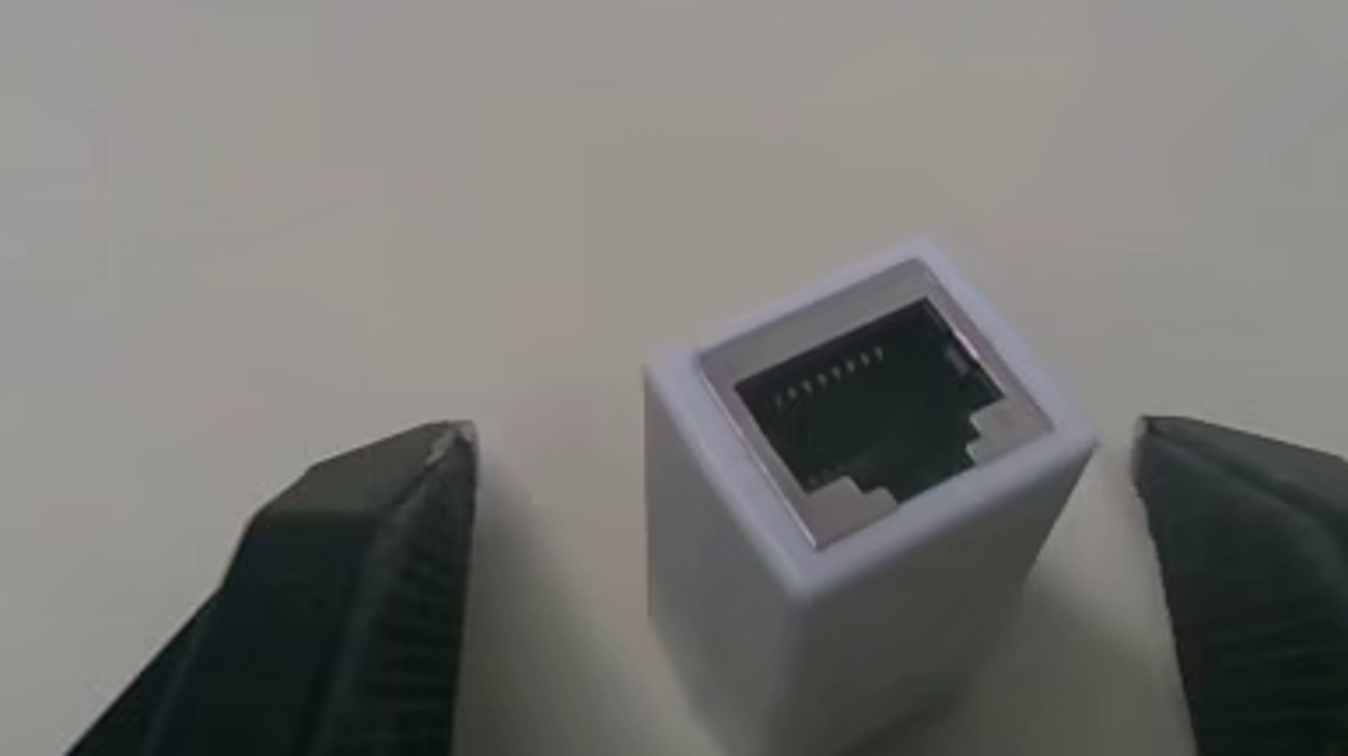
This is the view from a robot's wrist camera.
- gripper aperture needed for the white block? Give it in cm.
- roughly 3.0cm
